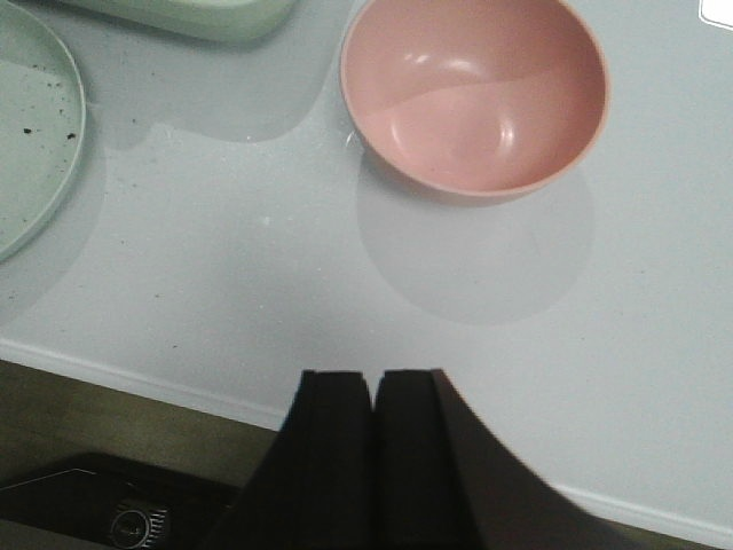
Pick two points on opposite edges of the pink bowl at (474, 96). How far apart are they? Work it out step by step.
Real size ≈ 13.2 cm
Edges: (345, 98), (606, 98)
Size in pixels = 606 − 345 = 261 px
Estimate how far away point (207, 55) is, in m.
0.350
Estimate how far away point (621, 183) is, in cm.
33.5
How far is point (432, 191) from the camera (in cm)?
27.4
